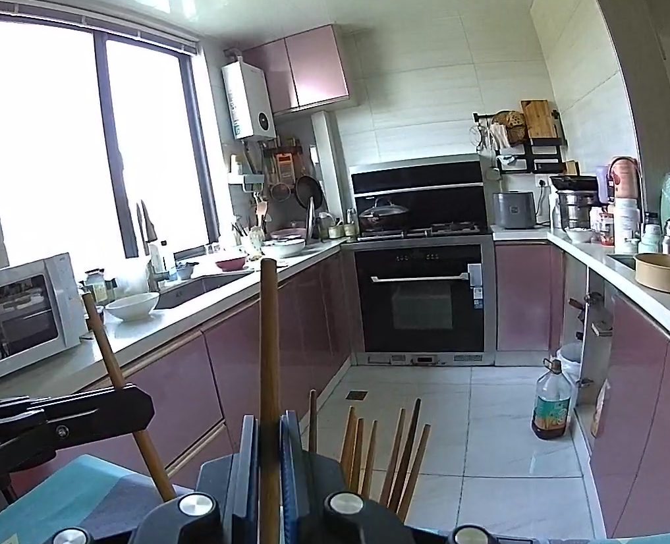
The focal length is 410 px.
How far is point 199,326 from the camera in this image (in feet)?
3.730

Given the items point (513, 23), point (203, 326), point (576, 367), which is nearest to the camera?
point (203, 326)

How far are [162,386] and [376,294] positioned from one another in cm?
165.5

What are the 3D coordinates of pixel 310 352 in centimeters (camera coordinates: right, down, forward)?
(-11.8, 39.8, 197.2)

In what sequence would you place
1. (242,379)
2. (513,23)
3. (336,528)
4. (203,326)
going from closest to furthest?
(336,528) < (203,326) < (242,379) < (513,23)

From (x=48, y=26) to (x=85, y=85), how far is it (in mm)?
379

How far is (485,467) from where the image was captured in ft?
4.594

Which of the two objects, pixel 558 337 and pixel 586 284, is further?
pixel 558 337

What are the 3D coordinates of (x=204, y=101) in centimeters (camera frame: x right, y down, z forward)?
(-77.7, -110.9, 232.5)

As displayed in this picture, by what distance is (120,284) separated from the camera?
4.788ft

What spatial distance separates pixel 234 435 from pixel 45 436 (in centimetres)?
124.6

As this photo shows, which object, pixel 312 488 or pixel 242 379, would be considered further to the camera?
pixel 242 379

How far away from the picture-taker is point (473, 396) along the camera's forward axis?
1.980 m

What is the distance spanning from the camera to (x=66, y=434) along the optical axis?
0.117 meters

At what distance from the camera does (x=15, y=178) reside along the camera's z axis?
1166mm

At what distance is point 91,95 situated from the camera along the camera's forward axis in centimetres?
154.2

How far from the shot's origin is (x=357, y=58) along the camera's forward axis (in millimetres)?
2679

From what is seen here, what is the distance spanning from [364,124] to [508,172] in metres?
1.051

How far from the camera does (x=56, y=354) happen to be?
0.829 m

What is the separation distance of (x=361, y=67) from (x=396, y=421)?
7.729 feet

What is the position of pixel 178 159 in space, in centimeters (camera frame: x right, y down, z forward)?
(-88.9, -69.0, 220.0)

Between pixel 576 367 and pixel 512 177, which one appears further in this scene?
pixel 512 177

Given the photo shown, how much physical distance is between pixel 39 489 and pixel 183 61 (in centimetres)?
254.5
